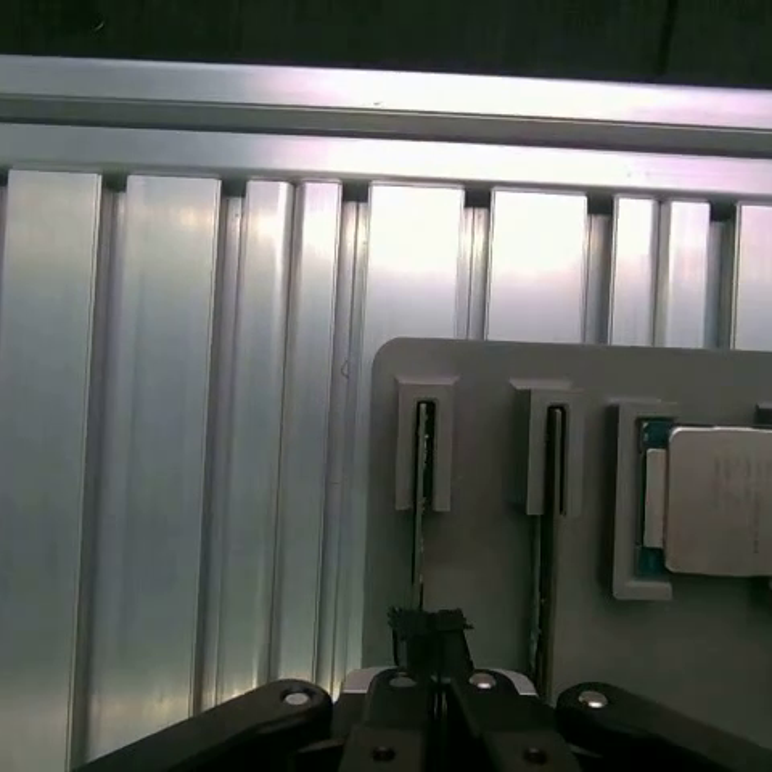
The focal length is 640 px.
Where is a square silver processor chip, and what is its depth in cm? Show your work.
Position in the image: (732, 478)
Edge pixels: (729, 574), (734, 428)
Apparent size = √((734 - 729)² + (574 - 428)²) = 146 px
True size ≈ 4.2 cm
Distance from the camera = focal length × true size / apparent size = 640 × 4.2 / 146 = 18.4 cm
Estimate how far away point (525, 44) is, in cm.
104.9
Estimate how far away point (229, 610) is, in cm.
20.4
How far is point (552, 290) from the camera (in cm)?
20.4
